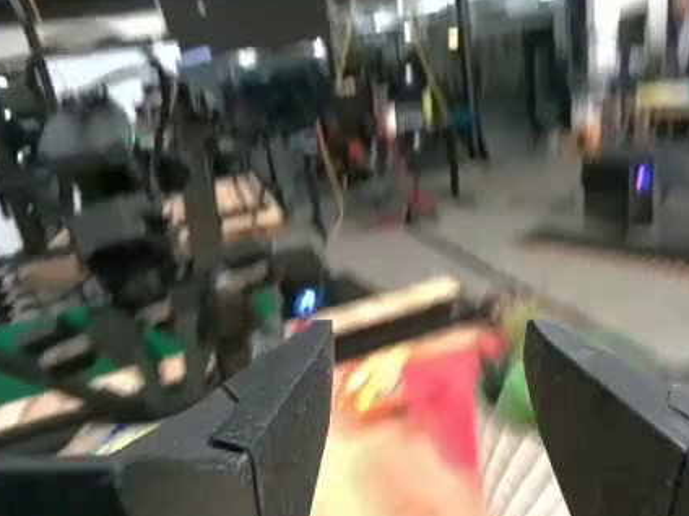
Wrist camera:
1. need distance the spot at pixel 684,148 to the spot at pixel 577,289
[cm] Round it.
~132 cm
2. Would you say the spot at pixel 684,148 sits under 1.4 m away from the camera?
No
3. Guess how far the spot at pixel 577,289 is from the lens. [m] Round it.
~2.85 m
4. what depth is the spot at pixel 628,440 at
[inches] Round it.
~3 in
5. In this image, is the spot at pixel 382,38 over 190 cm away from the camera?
Yes
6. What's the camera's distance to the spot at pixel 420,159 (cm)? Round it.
~498 cm
